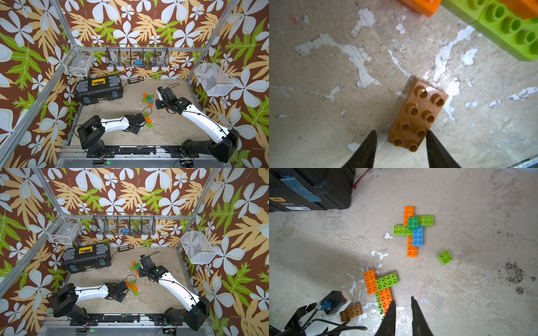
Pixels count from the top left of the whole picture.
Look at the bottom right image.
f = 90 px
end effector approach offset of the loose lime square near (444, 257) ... 17.8 centimetres
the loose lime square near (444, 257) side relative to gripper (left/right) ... right
